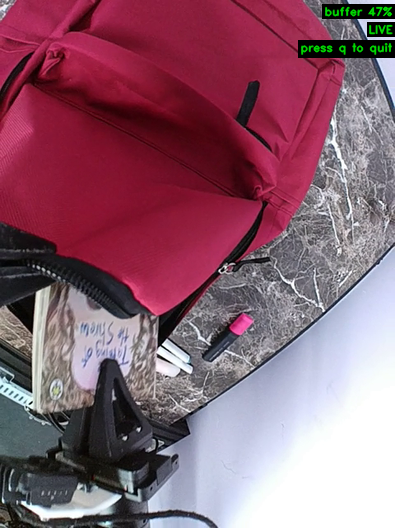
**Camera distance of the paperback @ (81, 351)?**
Somewhere near 17.4cm.

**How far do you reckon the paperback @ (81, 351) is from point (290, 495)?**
About 48.0cm apart.

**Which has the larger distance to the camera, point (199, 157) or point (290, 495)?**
It's point (290, 495).

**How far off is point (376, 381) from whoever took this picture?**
It's about 41.6cm away.

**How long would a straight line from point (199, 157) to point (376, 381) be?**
Around 49.4cm, point to point.

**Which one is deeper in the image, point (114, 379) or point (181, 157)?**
The farther one is point (181, 157).

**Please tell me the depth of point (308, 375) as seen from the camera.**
Close to 51.2cm.

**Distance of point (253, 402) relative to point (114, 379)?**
Around 45.9cm, point to point.

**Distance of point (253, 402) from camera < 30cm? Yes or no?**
No.

